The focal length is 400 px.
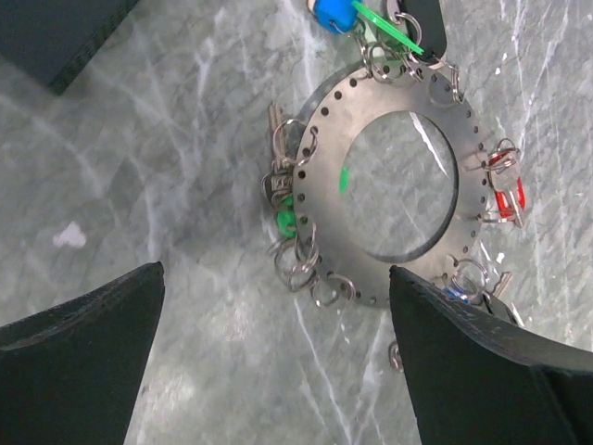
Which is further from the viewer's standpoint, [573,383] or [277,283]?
[277,283]

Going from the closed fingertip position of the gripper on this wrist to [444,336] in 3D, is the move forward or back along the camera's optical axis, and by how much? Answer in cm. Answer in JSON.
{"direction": "back", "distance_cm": 5.5}

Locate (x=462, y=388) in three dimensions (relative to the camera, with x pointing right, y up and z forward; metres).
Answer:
(0.035, -0.035, 0.084)

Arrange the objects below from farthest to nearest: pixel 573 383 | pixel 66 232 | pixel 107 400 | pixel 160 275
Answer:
pixel 66 232
pixel 160 275
pixel 107 400
pixel 573 383

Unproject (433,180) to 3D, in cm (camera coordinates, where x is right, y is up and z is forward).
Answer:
(8.3, 2.6, 24.5)

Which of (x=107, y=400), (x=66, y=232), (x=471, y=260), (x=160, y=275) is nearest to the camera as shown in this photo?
(x=107, y=400)

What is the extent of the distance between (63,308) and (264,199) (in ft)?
0.39

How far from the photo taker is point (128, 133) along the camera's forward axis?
0.18 m

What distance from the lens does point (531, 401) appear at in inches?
2.37

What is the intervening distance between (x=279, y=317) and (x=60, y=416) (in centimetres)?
14.1

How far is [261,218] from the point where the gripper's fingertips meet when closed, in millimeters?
60

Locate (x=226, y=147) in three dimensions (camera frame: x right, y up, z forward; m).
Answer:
(-0.034, 0.036, 0.194)

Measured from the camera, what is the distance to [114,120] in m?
0.17

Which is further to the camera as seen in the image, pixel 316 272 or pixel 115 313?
pixel 316 272

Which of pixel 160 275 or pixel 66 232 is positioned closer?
pixel 160 275

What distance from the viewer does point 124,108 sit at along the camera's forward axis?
0.17 metres

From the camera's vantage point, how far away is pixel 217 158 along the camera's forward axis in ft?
0.63

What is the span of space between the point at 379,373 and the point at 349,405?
2.7cm

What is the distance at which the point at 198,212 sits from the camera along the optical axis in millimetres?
192

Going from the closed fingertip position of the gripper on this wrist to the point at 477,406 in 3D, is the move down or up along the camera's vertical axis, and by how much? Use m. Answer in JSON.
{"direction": "down", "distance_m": 0.017}

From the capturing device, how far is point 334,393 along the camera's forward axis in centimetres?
23.6

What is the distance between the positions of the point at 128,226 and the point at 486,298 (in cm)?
23.0

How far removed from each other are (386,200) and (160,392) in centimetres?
15.9

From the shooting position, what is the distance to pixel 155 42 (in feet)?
0.58

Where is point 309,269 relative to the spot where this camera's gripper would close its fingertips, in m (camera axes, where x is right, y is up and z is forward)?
(0.015, -0.007, 0.070)

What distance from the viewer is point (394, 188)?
234 mm
